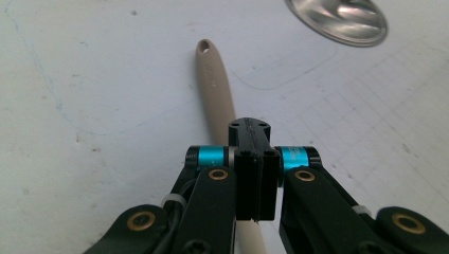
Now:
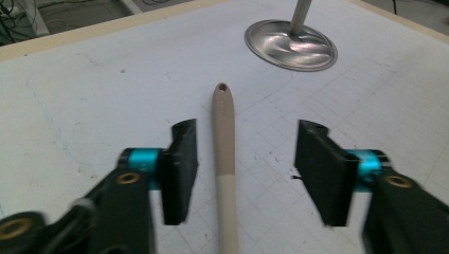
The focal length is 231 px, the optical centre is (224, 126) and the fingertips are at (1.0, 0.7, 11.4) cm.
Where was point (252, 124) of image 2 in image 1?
[291, 103]
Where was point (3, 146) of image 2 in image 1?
out of view
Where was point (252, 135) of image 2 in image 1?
[291, 118]
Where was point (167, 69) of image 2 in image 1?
[191, 18]
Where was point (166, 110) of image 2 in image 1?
[189, 72]
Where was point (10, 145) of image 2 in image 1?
out of view
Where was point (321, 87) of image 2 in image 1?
[368, 68]
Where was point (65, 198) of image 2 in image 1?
[59, 174]
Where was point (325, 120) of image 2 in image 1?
[372, 109]
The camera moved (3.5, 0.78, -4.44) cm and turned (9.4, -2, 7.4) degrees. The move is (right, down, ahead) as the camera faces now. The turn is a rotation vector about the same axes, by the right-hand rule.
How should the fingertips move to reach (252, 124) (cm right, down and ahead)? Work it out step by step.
In image 1: (291, 103)
Lens distortion: small
Corrected for the turn = (291, 103) rotated by (-9.4, 2, -7.4) degrees = (298, 132)
Parallax in x = 298 − 252 = 46 px
Pixels from centre = 298 − 224 = 74 px
Depth = (focal length × move right − pixels from centre × move ahead) / parallax = (231 × 3.5 − 74 × (-4.44)) / 46 = (808.5 − (-328.56)) / 46 = 1137.06 / 46 = 24.7 cm
Right of the camera = (x − centre x) × depth / focal length = (252 − 224) × 24.7 / 231 = 3.0 cm
Down from the camera = (y − centre y) × depth / focal length = (124 − 126) × 24.7 / 231 = -0.2 cm
Offset = (right, down, depth) − fingertips = (3.0, -0.2, 24.7) − (1.0, 0.7, 11.4) = (2.0, -0.9, 13.3) cm
Between the fingers? no
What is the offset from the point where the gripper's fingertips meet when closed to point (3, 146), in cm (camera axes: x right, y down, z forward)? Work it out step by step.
In image 1: out of view, so can't triangulate
Depth by eye ≈ 20.0 cm
Right of the camera ≈ -19.3 cm
Down from the camera ≈ 1.7 cm
Offset = (right, down, depth) − fingertips = (-19.3, 1.7, 20.0) − (1.0, 0.7, 11.4) = (-20.3, 1.0, 8.6) cm
Between the fingers? no
